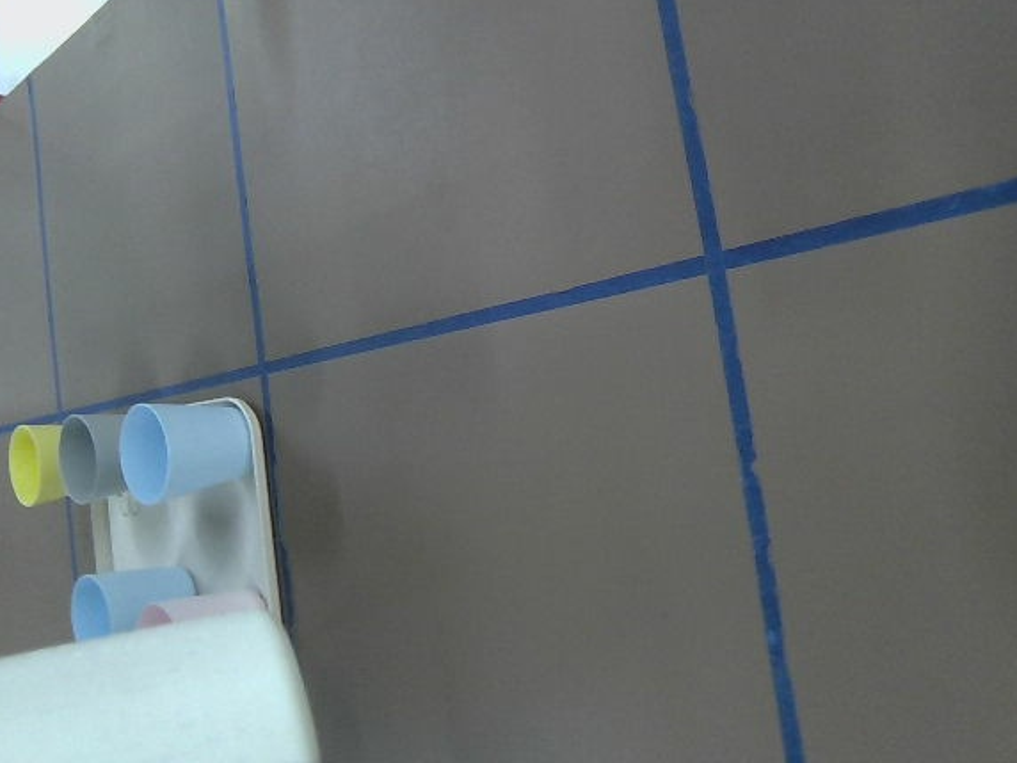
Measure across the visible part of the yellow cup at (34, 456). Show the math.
True size ≈ 7.4 cm
Endpoints: (33, 426), (38, 504)
Size in pixels = √((38 − 33)² + (504 − 426)²) = 78 px
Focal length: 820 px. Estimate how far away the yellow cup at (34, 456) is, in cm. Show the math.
Distance from the camera = focal length × true size / size in pixels = 820 × 7.4 / 78 = 77.8 cm
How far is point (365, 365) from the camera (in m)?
0.586
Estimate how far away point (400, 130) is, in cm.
55.8
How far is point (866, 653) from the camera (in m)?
0.369
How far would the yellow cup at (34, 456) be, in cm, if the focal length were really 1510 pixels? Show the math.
Distance from the camera = focal length × true size / size in pixels = 1510 × 7.4 / 78 = 143.3 cm
